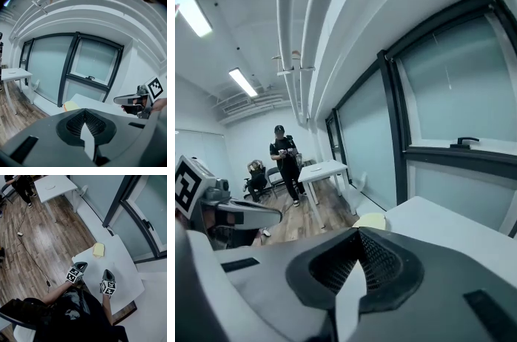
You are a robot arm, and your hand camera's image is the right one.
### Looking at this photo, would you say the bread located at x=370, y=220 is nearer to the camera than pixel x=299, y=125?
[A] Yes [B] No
A

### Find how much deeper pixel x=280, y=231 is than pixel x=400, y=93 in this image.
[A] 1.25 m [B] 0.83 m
B

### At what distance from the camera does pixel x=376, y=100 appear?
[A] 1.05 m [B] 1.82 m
A

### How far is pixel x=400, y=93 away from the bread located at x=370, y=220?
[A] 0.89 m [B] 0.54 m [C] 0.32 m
A

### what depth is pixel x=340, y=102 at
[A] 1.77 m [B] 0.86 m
A

